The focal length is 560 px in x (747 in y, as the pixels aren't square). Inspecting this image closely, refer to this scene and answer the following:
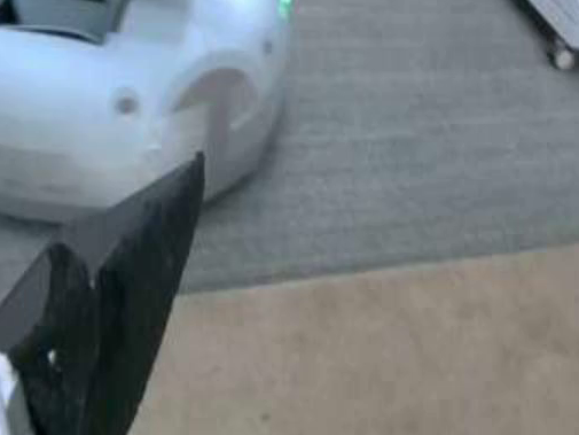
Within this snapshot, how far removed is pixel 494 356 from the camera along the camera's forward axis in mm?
741

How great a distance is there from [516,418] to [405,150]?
45.1 centimetres

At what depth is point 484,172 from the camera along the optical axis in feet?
3.253

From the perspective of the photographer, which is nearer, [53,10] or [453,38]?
[53,10]

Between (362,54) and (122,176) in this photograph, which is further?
(362,54)

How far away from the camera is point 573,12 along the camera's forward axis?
118.3 cm

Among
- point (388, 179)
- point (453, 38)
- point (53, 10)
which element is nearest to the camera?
point (53, 10)

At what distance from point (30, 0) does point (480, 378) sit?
726 mm

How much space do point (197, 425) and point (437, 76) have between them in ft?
2.607

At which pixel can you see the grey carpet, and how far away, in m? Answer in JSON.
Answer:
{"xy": [428, 130], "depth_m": 1.065}

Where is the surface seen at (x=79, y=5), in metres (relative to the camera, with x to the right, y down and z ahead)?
(-0.287, -0.223, 0.825)

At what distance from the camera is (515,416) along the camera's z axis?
685 mm

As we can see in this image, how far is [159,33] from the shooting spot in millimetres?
757

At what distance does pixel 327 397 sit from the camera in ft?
2.284

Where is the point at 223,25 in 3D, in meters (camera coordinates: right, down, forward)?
(-0.089, -0.201, 0.798)

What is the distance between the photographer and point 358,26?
1.308 meters

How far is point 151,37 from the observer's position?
753 mm

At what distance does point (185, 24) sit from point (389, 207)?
0.384 metres
